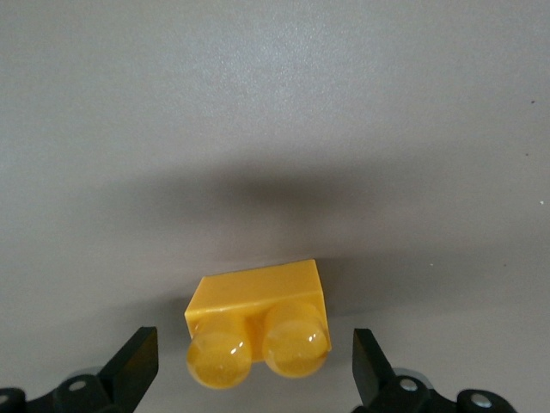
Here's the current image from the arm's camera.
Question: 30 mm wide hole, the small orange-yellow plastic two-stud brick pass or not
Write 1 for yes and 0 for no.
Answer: 0

